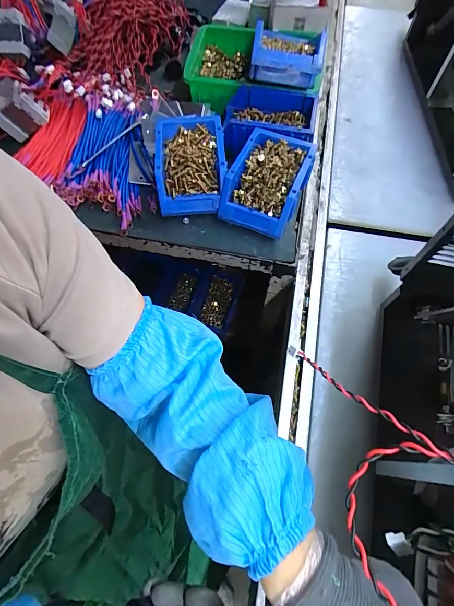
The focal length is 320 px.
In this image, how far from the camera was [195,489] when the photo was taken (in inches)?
9.11

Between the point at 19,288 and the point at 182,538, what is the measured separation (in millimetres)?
489

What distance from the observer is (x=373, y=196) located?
1.861ft

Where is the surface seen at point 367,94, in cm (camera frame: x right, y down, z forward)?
(30.6, -45.6, 70.3)

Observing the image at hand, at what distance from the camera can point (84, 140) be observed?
581 millimetres

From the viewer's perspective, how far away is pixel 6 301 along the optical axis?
18.7cm

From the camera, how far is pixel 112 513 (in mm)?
401

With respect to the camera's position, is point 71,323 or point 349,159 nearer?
point 71,323

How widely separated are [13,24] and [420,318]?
0.904 meters

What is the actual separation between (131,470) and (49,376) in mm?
305

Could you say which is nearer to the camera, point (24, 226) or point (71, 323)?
point (24, 226)

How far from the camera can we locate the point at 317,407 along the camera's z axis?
0.426 metres

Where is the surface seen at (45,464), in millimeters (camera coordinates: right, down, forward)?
(-136, 121, 240)

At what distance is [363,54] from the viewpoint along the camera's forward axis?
73.1cm

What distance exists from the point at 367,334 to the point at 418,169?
331 millimetres

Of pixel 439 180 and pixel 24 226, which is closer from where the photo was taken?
pixel 24 226

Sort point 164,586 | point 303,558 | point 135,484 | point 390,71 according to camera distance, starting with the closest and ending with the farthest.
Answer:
point 303,558 < point 164,586 < point 135,484 < point 390,71

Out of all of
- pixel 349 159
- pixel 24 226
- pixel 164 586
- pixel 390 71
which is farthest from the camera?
pixel 390 71

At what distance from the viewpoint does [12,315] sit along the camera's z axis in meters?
0.192

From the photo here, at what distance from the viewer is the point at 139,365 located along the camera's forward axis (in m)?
0.258

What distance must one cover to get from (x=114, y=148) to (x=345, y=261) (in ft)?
1.446

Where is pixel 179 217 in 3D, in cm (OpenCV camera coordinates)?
(-7.6, -13.8, 51.8)

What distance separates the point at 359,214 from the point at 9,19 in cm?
76.5
